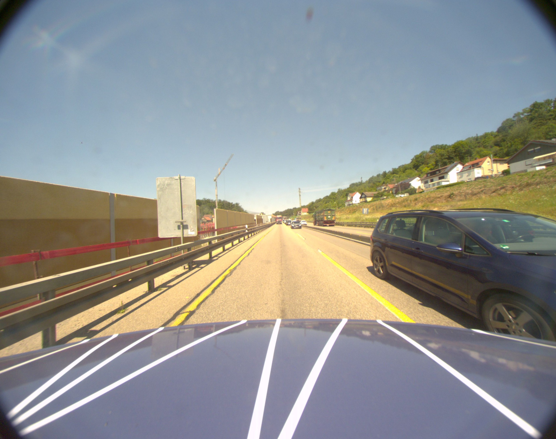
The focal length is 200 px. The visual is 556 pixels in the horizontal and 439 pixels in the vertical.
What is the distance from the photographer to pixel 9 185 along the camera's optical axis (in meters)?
5.77

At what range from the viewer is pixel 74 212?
7.57 metres

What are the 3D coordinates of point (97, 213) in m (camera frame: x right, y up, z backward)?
(-7.92, 0.37, -8.52)

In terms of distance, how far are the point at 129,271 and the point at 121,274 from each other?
177 millimetres

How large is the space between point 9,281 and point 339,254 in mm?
11123

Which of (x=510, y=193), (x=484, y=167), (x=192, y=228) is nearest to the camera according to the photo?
(x=192, y=228)

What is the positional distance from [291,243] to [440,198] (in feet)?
195

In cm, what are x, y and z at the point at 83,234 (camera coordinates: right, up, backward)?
(-786, -53, -783)

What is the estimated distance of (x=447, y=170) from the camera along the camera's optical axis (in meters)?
75.2

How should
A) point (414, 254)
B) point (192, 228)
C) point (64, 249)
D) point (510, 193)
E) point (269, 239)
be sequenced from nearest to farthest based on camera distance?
point (414, 254) < point (192, 228) < point (64, 249) < point (269, 239) < point (510, 193)

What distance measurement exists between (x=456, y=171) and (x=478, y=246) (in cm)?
9984

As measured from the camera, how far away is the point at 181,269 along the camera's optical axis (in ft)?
17.5

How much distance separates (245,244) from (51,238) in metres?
9.02

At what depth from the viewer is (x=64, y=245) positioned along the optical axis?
23.4 feet

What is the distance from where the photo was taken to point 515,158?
54.2 meters

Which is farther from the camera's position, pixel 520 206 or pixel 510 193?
pixel 510 193

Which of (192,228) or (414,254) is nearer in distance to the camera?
(414,254)

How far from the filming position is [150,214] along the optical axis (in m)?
11.9

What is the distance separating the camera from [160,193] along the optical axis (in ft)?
21.1

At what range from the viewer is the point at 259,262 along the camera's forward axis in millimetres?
7908

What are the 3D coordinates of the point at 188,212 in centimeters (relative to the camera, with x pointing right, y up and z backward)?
(-306, 30, -656)

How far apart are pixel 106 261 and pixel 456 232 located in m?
12.6
